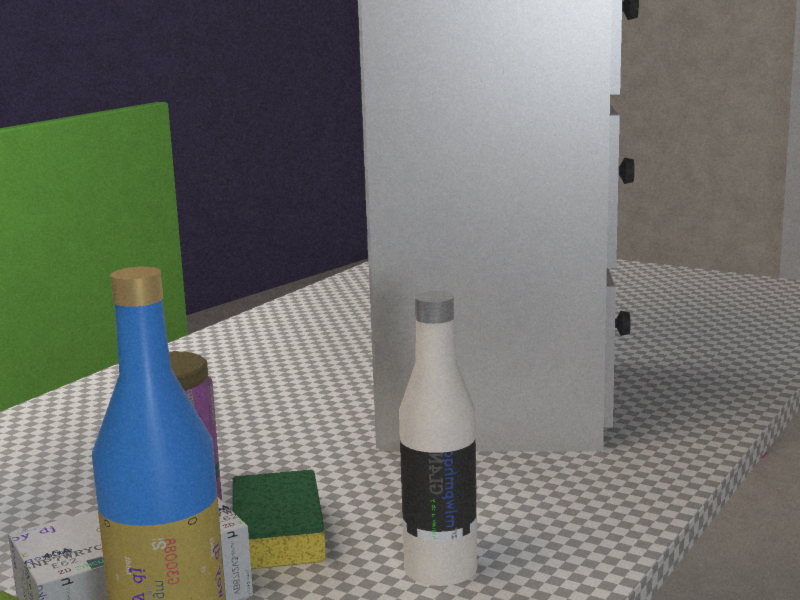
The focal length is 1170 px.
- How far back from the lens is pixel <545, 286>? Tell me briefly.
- Approximately 1.124 m.
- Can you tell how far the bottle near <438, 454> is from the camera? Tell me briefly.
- Maybe 0.897 m.
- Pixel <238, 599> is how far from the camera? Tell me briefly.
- 0.917 m or so.
